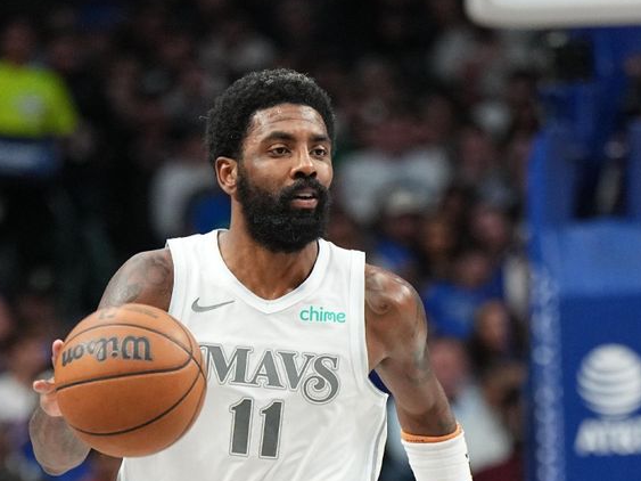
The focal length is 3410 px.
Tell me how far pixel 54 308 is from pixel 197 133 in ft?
8.51

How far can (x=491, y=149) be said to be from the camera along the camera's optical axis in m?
21.3

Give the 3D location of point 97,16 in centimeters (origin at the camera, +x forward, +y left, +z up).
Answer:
(2367, 155, 155)

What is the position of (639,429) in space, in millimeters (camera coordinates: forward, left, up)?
(12948, -1208, -714)

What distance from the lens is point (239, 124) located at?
28.4 ft

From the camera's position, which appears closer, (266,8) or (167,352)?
(167,352)

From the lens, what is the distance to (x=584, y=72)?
12.8 metres

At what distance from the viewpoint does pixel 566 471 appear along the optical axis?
1289cm

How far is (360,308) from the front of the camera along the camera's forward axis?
8565 mm

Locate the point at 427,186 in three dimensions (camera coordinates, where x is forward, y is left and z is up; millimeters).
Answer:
(20854, -654, 330)

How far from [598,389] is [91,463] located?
4357 mm

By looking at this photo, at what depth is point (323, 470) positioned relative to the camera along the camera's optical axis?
8392 mm

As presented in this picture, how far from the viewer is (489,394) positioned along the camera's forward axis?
17.1 m

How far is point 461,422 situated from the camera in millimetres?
16872

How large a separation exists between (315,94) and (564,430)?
4.50m

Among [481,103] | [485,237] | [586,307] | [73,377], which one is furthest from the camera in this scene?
[481,103]

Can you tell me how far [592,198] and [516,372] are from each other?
11.1 ft

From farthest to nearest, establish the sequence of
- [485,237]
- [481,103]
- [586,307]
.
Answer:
[481,103] → [485,237] → [586,307]

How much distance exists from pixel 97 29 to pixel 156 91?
1342 mm

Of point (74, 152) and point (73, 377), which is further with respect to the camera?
point (74, 152)

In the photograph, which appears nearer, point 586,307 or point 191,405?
point 191,405

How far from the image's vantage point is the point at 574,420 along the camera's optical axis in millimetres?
12921

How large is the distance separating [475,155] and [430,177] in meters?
0.37
